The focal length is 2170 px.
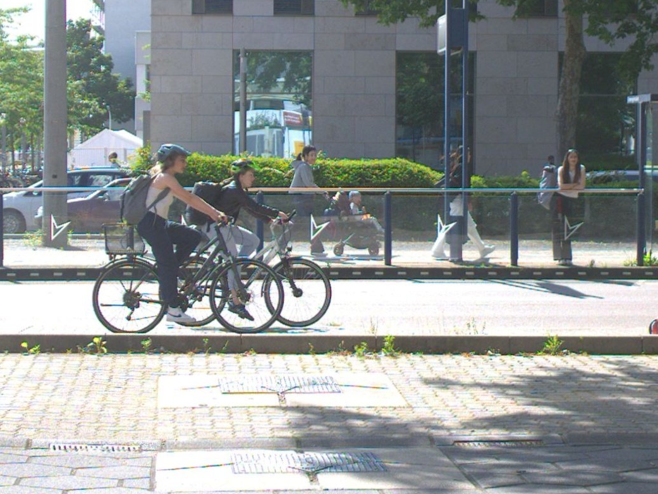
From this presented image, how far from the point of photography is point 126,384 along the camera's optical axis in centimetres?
1449

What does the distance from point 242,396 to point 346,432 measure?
4.38 ft

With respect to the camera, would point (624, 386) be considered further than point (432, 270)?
No

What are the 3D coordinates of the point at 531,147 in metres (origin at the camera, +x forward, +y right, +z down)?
(66.74, 6.26, -3.06)

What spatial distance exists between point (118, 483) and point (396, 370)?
4.82 metres

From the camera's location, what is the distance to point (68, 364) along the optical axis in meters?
15.4

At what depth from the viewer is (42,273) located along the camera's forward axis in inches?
1160

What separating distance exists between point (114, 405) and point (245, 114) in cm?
5316

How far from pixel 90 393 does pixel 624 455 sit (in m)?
3.84

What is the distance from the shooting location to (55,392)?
46.0 feet

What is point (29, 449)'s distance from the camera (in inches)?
471

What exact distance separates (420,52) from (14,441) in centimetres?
5523

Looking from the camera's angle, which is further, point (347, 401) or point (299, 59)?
point (299, 59)

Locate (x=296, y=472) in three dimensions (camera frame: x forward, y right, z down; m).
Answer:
(11.01, -0.17, 1.13)

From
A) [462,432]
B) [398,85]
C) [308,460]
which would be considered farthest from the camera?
[398,85]

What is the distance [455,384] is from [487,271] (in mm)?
15364

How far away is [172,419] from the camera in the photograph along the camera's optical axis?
13.1 meters

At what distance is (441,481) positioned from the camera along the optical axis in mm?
10679

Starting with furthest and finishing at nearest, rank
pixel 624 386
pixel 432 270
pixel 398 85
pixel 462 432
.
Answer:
1. pixel 398 85
2. pixel 432 270
3. pixel 624 386
4. pixel 462 432

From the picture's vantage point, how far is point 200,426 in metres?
12.8

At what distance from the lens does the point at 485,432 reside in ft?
41.3

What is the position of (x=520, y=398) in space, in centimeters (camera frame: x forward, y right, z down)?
(1386, 122, 96)

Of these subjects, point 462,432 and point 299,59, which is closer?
point 462,432
